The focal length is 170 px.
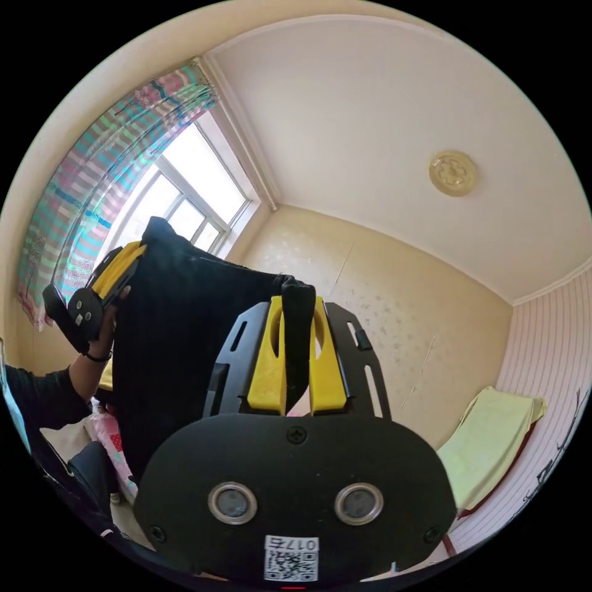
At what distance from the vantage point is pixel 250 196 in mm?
2320

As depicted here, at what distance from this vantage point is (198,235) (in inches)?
77.69

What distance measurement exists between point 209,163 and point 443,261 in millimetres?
3141

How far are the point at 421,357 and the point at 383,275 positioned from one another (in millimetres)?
1004

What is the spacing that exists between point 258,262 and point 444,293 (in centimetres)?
247.3

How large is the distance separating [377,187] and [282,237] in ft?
4.778

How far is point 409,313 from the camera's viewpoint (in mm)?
1640

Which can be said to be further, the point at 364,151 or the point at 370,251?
the point at 370,251

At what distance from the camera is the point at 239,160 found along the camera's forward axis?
1663 mm

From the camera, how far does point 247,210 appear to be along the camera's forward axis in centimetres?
234.0

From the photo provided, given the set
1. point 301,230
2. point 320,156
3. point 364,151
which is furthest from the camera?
point 301,230

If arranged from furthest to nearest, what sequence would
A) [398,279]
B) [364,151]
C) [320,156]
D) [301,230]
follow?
[301,230]
[398,279]
[320,156]
[364,151]

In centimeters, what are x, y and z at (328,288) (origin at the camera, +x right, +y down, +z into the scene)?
(40.1, -14.8, 207.0)

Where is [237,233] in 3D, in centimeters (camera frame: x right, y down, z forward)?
(-83.6, -96.8, 228.8)

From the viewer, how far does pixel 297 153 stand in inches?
60.11

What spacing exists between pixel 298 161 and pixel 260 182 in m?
0.717

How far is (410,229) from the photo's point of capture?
163.8cm

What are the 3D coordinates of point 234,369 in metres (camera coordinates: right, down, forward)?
(-0.027, 0.030, 0.070)

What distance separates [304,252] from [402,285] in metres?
1.321

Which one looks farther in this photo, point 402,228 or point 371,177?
point 402,228

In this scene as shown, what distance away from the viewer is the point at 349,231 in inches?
84.38

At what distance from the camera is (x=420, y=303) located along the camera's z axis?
161.9cm

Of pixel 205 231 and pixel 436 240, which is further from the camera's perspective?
pixel 205 231
